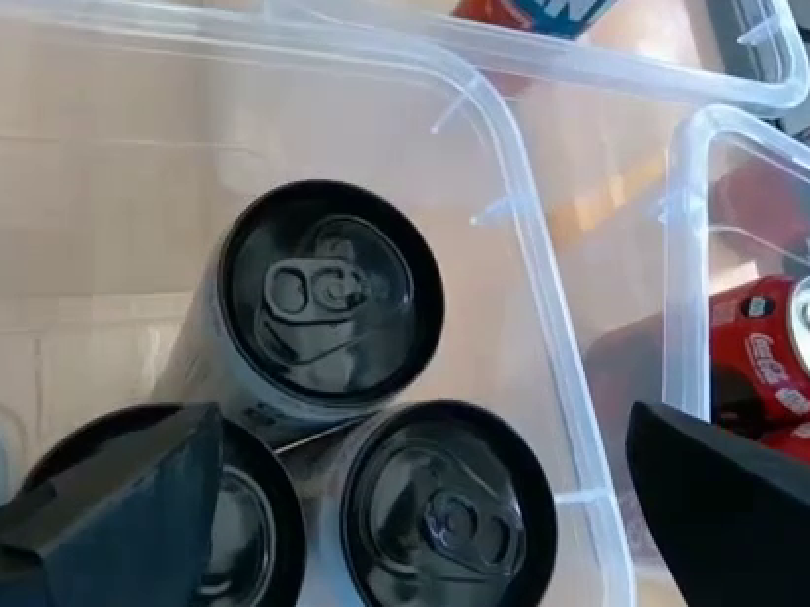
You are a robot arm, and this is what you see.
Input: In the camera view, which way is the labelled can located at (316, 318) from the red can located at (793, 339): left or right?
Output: Left
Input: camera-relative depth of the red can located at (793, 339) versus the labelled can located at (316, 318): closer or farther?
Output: Farther
